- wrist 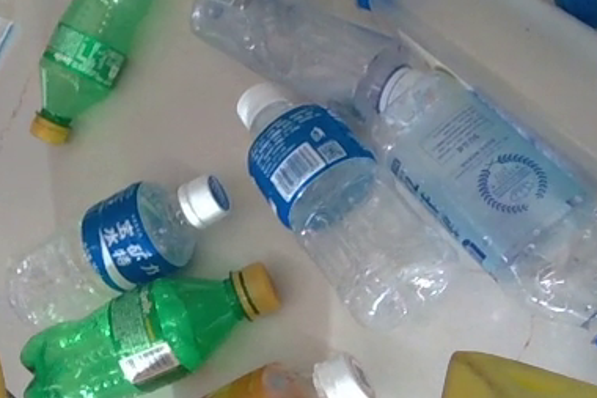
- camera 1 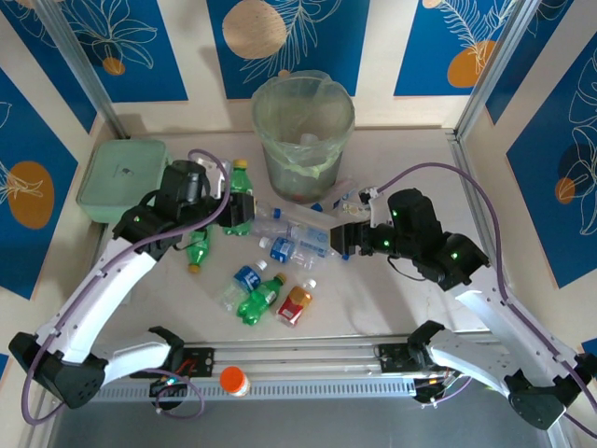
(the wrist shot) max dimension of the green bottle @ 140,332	0.16m.
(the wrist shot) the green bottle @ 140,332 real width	0.06m.
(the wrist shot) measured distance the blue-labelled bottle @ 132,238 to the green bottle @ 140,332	0.06m.
